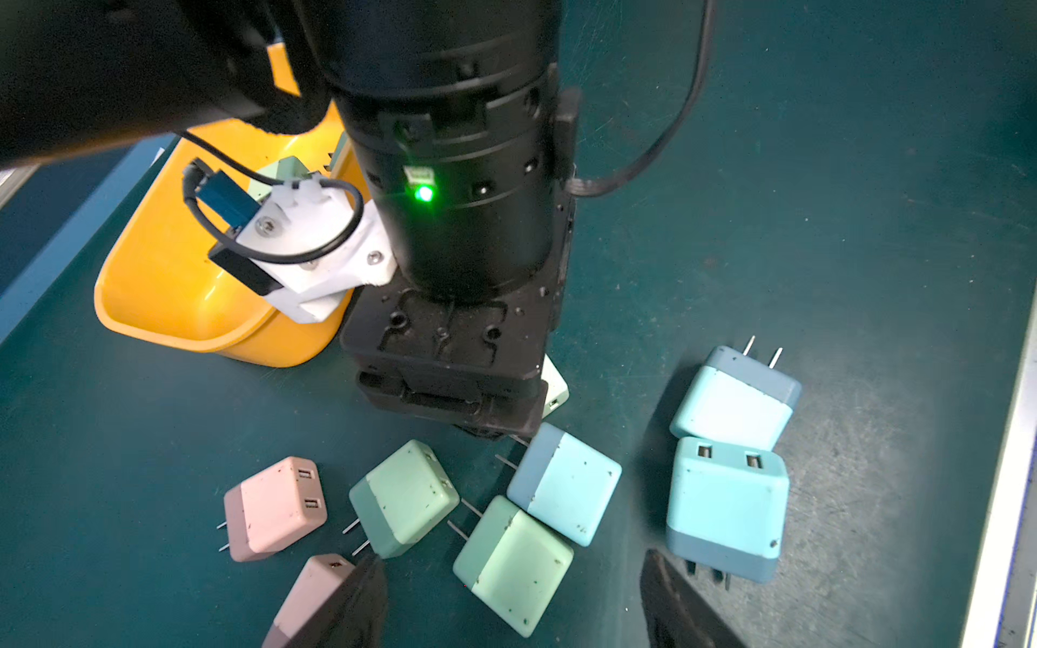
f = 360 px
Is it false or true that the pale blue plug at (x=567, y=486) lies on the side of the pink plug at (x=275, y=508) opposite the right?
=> false
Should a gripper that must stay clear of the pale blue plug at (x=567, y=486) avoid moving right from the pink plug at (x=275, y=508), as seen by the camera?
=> yes
